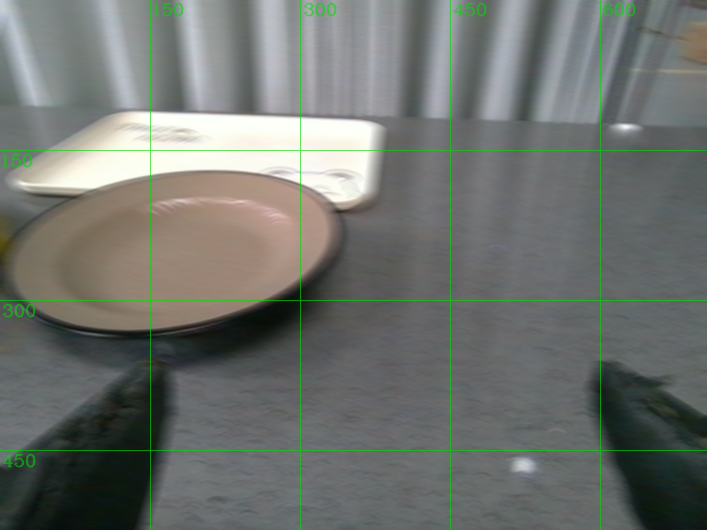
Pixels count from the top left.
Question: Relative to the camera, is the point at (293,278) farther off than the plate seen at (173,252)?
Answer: nope

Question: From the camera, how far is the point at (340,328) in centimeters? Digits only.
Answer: 35.1

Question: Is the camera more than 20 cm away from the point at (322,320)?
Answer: yep

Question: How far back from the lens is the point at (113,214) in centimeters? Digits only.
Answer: 40.2

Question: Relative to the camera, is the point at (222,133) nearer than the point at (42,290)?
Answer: nope

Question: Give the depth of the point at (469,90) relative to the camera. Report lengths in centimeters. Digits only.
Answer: 79.6

